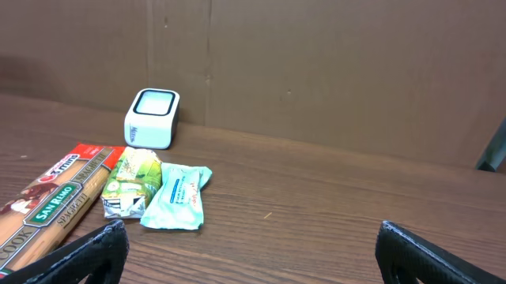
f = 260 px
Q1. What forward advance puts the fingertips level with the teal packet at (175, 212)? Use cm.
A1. approx. 18.8 centimeters

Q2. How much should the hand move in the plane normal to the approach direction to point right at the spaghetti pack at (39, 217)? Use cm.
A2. left by 23.3 centimeters, down by 12.2 centimeters

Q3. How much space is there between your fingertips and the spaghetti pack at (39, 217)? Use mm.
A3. approx. 301 millimeters

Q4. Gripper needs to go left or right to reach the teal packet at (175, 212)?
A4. left

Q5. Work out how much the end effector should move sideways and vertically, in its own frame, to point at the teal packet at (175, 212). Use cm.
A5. left by 9.8 centimeters, down by 14.9 centimeters

